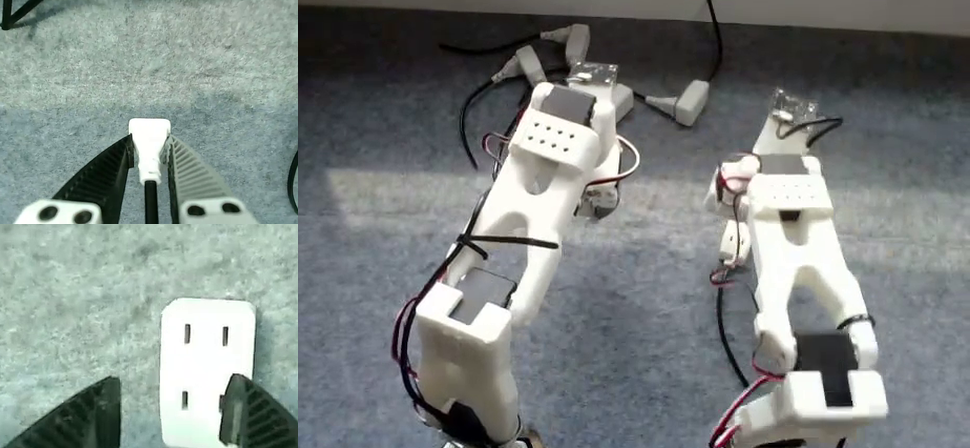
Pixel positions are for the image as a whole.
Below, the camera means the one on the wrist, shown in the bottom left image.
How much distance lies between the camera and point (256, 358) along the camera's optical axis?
0.164 metres

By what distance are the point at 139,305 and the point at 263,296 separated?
0.044 metres

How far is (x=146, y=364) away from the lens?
0.170 metres

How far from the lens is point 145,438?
0.176m

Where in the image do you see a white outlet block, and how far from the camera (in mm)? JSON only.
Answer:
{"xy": [207, 355], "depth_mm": 146}

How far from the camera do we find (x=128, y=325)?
0.167 meters

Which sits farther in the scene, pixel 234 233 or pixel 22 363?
pixel 22 363

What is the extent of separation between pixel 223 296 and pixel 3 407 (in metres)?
0.096

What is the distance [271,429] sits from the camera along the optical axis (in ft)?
0.346

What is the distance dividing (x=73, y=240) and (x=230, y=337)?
0.219 ft

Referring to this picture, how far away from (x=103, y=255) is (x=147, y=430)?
0.222 ft

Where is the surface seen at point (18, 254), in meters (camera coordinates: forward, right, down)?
(0.167, -0.048, -0.030)

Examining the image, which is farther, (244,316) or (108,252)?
(108,252)

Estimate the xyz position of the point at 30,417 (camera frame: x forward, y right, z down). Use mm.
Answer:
(180, -46, 31)

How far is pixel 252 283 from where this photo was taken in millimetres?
158

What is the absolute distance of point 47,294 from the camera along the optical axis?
16.8cm

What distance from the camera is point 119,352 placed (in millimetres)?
170
